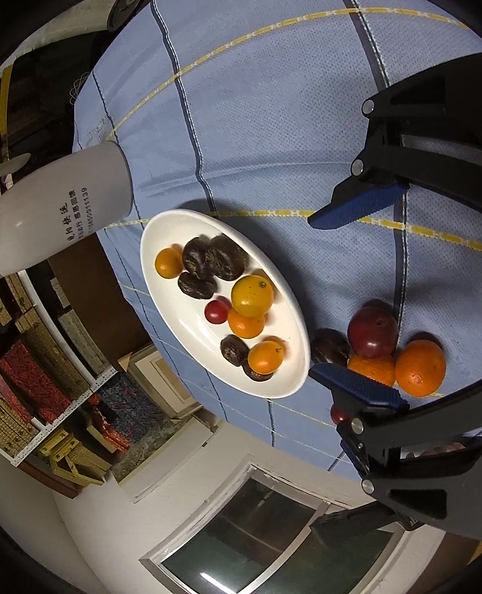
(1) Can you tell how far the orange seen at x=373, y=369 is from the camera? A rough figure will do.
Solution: 156 millimetres
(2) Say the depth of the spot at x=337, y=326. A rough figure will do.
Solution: 196 millimetres
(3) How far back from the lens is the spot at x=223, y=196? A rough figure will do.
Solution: 193 millimetres
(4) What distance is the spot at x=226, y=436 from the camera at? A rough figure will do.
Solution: 1312 millimetres
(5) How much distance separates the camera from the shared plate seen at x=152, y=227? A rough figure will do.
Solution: 232 millimetres
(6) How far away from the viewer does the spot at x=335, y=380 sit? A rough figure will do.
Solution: 91 millimetres
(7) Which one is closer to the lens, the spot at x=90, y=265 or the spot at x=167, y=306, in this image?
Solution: the spot at x=167, y=306
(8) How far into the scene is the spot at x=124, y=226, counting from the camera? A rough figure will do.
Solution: 348 millimetres
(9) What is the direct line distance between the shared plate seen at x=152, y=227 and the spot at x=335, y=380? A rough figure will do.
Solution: 234 millimetres
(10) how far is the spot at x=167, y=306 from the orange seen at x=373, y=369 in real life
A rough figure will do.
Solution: 296 millimetres
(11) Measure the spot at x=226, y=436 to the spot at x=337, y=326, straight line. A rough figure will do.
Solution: 1466 millimetres
